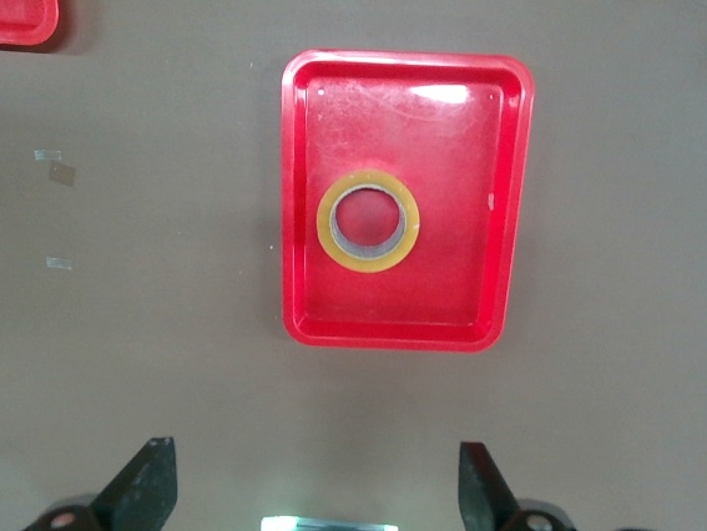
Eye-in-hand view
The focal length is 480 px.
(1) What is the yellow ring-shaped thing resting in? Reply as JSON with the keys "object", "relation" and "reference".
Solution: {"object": "roll of yellow tape", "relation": "in", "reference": "red tray"}
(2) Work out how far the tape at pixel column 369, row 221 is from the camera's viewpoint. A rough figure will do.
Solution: about 23 in
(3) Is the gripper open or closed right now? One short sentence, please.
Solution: The gripper is open, with its two fingers spread well apart.
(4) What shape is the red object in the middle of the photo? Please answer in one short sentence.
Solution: It is a rectangle with rounded corners.
